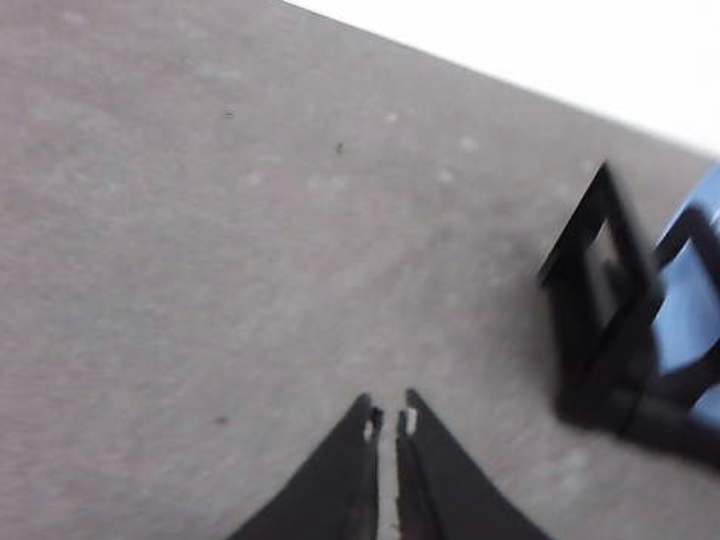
Input: Tell me if the spot at pixel (137,161) is beyond 20 centimeters from the camera. (Y/N)
Output: Y.
Input: Tell me if the spot at pixel (600,106) is beyond 100 centimeters from the camera. (Y/N)
Output: N.
Input: Tell me if the spot at pixel (435,88) is beyond 40 centimeters from the camera. (Y/N)
Output: Y.
Input: Tell me if the spot at pixel (687,395) is beyond 10 centimeters from the camera. (Y/N)
Output: Y.
Input: Tell me if the spot at pixel (444,461) is beyond 4.6 centimeters from the camera. (Y/N)
Output: Y.
Input: Tell me if the spot at pixel (602,299) is beyond 50 centimeters from the camera. (Y/N)
Output: N.
Input: How far away from the viewer does the spot at pixel (46,197) sit?
Output: 33 centimeters.
